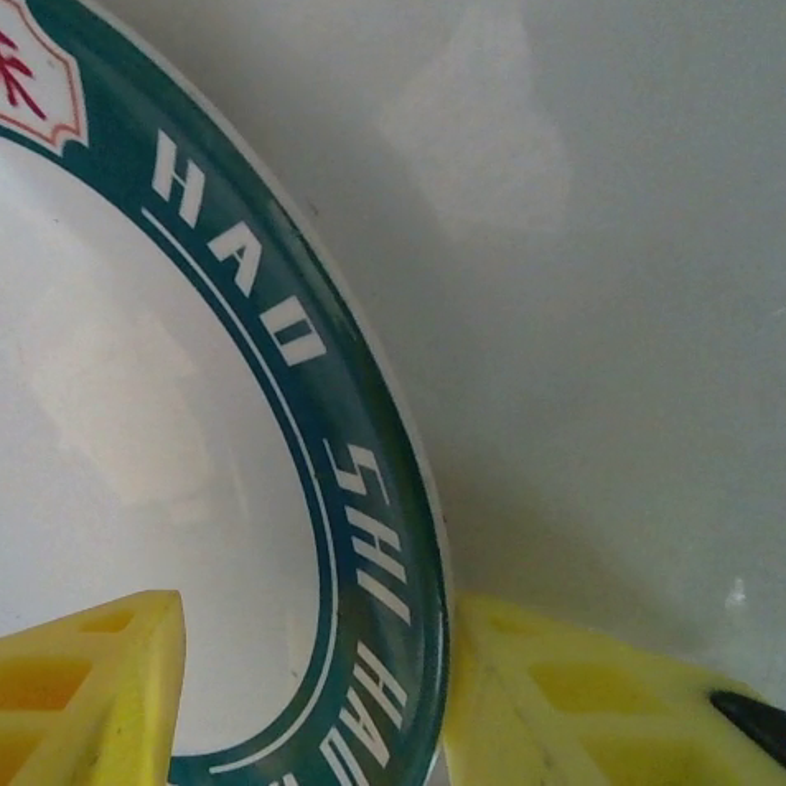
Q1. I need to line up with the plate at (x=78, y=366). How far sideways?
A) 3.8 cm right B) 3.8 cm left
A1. B

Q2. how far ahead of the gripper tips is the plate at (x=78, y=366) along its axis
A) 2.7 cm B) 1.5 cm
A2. A

